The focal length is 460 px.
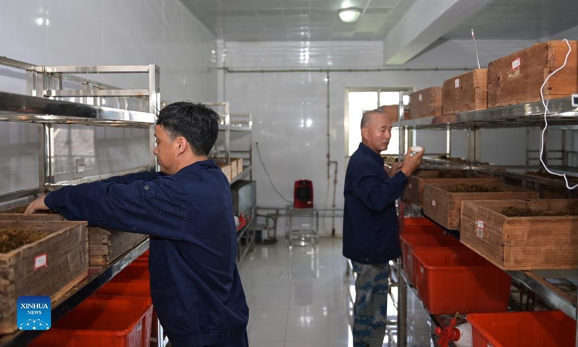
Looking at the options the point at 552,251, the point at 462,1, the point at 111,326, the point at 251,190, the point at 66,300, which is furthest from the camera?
the point at 251,190

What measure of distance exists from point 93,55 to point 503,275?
311cm

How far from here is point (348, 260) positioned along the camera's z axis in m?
5.79

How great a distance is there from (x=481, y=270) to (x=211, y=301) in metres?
1.66

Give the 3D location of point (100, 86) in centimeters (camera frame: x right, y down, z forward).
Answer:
(-133, -61, 325)

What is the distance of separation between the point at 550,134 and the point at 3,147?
302 inches

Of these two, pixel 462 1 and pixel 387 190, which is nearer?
pixel 387 190

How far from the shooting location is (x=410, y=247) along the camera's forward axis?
11.0 ft

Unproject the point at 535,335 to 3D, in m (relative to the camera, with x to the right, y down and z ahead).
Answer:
(1.10, 0.73, 2.07)

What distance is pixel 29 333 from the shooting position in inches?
49.0

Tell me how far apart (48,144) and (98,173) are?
908mm

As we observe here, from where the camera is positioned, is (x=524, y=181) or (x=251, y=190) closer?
(x=524, y=181)

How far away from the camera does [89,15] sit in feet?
10.9

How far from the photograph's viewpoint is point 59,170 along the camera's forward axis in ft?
9.93

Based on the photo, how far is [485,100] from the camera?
250 cm

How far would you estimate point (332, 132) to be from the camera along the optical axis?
7879 millimetres

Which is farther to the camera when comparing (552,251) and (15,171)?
(15,171)

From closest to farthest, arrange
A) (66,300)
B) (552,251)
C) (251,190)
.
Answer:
1. (66,300)
2. (552,251)
3. (251,190)

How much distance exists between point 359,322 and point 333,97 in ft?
17.4

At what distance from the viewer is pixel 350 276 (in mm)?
5621

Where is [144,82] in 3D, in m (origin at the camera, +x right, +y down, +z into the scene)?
(-1.36, -0.86, 4.34)

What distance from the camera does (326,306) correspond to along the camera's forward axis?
4.63 metres

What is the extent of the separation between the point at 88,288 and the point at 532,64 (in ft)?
6.20
